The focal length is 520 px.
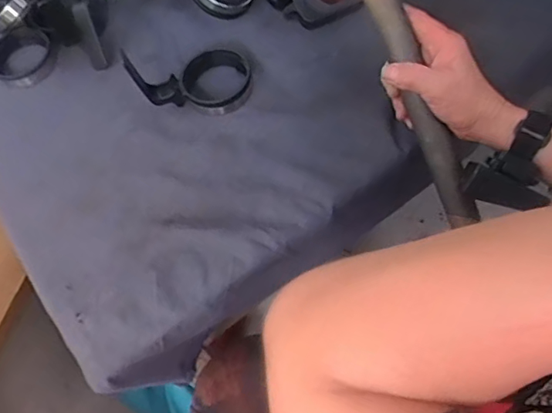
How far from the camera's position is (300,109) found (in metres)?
0.52

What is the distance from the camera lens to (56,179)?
0.51 metres

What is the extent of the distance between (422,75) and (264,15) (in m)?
0.22

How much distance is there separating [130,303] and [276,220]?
5.74 inches

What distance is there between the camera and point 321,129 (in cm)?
50.6

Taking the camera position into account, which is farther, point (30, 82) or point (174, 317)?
point (30, 82)

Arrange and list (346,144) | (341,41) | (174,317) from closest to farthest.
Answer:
(174,317) < (346,144) < (341,41)

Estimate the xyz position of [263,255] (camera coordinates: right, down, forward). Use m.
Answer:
(-0.011, 0.043, 0.457)

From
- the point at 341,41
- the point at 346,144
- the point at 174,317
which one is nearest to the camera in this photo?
the point at 174,317

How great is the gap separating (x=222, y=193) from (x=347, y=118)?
5.59 inches

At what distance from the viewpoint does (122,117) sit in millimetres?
541

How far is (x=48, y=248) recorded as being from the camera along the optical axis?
0.48m

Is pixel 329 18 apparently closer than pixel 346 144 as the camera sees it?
No

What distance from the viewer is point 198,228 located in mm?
471

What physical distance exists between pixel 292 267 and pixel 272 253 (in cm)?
3.8

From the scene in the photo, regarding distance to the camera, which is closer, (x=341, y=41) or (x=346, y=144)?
(x=346, y=144)

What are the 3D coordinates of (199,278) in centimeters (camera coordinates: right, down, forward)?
(-6.7, 6.3, 45.1)

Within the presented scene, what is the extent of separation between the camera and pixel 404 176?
0.52 metres

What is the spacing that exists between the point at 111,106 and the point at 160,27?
116 mm

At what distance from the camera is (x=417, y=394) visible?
0.635 ft

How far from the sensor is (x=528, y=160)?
43.8cm

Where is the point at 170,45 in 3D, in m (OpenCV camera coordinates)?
(-0.118, -0.180, 0.581)

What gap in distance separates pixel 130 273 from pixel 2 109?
0.841ft
